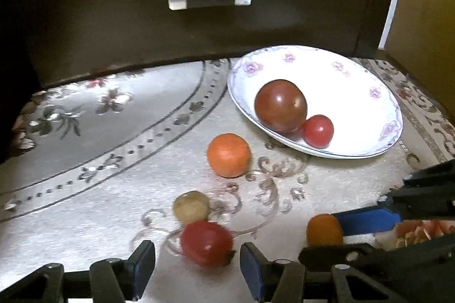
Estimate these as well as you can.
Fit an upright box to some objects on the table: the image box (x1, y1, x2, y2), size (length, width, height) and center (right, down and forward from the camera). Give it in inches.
1. orange fruit: [207, 133, 252, 178]; [1.2, 1.0, 1.0]; [0.0, 0.3, 8.4] in

